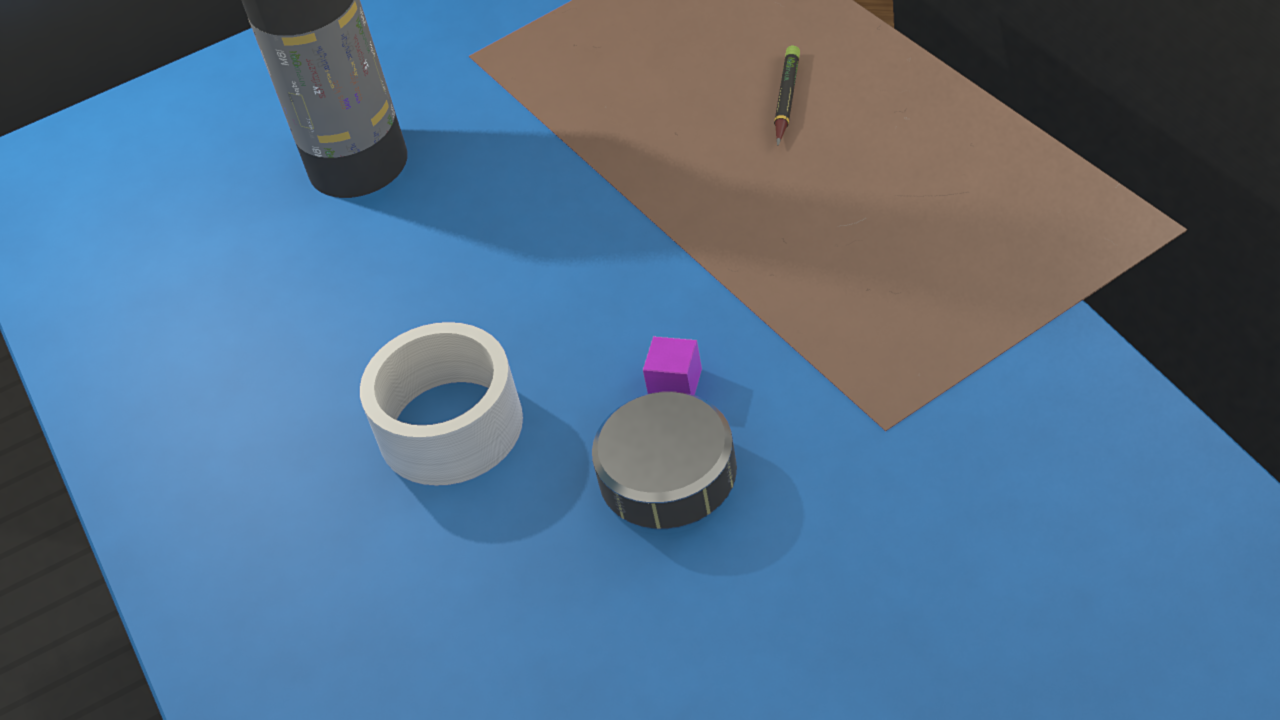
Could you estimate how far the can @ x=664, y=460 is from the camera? The distance between the lens and the can @ x=664, y=460 is 41.8 inches.
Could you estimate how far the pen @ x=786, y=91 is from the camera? The distance between the lens and the pen @ x=786, y=91 is 51.3 inches.
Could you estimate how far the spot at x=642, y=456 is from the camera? The distance between the lens and the spot at x=642, y=456 is 42.0 inches.
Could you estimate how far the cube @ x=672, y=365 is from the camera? The distance between the lens and the cube @ x=672, y=365 is 44.1 inches.
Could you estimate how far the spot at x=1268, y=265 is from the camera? The distance between the lens and the spot at x=1268, y=265 is 56.9 inches.
